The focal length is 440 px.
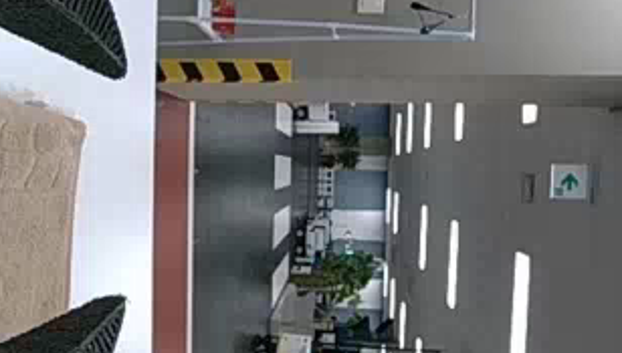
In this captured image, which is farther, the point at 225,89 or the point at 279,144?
the point at 279,144

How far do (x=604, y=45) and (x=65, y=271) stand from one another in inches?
88.93

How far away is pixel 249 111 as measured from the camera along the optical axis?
494.0 cm

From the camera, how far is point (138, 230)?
0.552m

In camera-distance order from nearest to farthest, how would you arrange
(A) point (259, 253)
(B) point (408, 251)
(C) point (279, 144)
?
(A) point (259, 253) → (C) point (279, 144) → (B) point (408, 251)

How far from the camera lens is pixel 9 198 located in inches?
12.86

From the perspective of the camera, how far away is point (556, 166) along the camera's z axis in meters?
2.880

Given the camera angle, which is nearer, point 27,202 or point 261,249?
point 27,202

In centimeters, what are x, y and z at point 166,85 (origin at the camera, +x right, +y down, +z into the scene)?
(-76.0, -47.7, 228.5)

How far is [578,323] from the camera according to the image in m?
3.012

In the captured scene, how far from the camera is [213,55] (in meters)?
2.082

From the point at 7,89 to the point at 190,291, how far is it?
9.972 ft

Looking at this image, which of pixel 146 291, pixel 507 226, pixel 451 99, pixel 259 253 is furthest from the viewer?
pixel 259 253

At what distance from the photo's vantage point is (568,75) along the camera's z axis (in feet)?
6.438

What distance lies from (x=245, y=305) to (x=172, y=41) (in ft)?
11.918

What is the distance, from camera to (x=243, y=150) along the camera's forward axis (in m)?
4.695

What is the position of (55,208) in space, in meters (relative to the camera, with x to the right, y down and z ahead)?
(-0.226, 0.029, 0.378)

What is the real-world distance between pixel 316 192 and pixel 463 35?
30.865 ft

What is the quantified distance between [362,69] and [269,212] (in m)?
4.519

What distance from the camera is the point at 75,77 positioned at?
0.417 m

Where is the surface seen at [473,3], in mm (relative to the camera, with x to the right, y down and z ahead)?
(652, -699, 1783)

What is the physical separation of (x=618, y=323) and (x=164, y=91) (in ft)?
9.827

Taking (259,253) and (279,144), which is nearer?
(259,253)
